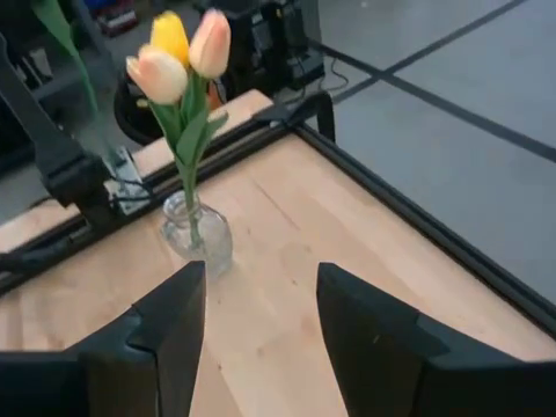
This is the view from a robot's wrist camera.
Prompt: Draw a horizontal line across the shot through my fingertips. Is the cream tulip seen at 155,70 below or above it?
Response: above

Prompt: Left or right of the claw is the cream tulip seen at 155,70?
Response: left

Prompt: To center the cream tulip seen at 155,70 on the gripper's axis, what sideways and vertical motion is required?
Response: 6.4 cm to the left, 5.6 cm up

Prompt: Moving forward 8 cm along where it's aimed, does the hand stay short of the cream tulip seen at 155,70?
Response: yep

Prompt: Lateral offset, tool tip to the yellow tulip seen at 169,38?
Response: 5.8 cm to the left

